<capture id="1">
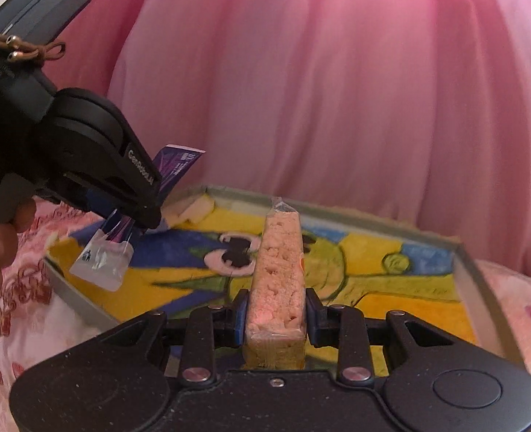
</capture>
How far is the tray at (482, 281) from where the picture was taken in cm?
19.3 centimeters

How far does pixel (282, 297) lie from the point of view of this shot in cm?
11.5 centimeters

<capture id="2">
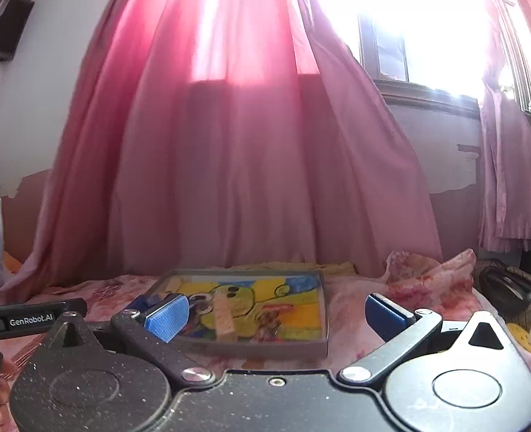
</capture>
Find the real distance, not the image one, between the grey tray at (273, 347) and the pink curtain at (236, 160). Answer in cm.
46.7 centimeters

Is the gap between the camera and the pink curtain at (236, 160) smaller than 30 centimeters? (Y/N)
N

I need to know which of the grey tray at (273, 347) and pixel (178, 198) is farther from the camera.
pixel (178, 198)

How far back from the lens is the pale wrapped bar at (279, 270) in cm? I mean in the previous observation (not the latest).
13.0 centimeters

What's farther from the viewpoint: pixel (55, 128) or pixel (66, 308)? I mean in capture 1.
pixel (66, 308)

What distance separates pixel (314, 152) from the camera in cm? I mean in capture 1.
43.5 centimeters

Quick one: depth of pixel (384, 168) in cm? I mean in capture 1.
40.6 centimeters

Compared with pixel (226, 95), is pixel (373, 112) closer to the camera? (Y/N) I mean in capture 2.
Y

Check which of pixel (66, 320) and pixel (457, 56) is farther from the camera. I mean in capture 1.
pixel (457, 56)

